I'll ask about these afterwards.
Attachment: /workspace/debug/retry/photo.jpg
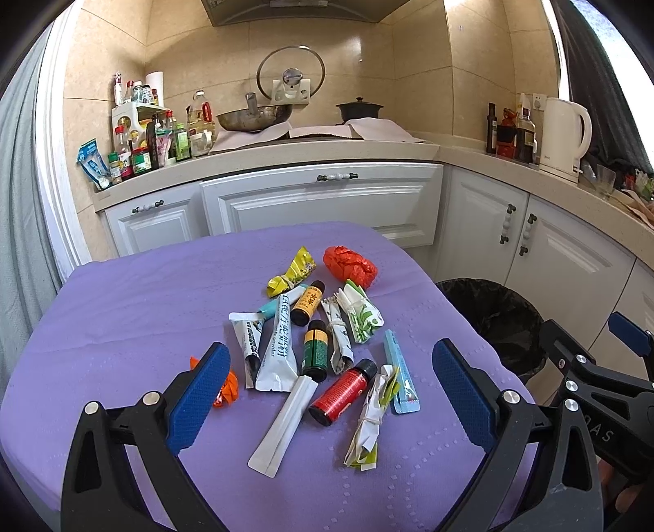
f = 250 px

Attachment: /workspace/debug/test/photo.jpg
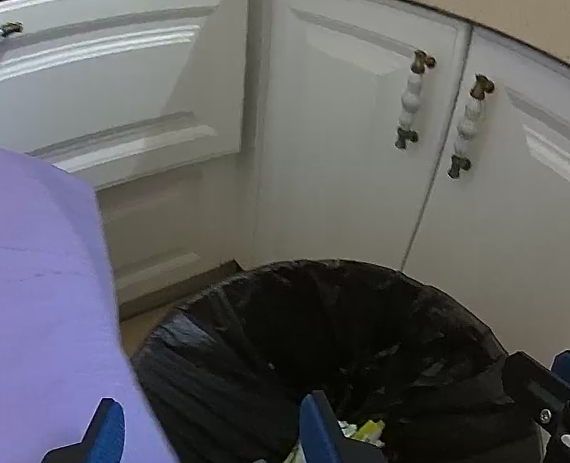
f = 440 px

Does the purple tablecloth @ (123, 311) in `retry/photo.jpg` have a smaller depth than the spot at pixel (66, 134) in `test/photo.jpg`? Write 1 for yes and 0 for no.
1

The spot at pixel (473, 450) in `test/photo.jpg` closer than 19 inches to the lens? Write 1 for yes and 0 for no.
1

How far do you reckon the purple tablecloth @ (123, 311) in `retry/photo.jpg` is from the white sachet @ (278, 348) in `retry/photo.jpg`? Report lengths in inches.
11.5 inches.

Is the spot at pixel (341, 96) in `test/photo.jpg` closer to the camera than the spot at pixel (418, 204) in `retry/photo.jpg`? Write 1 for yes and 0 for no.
1

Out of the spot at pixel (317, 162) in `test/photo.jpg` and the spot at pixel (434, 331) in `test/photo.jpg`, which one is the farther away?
The spot at pixel (317, 162) in `test/photo.jpg`.

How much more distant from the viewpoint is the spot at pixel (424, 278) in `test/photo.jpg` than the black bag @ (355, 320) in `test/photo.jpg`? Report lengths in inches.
7.9 inches.

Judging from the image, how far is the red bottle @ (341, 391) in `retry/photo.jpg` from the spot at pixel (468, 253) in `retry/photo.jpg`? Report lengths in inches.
29.6 inches.

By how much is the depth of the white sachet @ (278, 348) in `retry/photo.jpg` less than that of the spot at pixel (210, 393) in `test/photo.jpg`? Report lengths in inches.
2.3 inches.

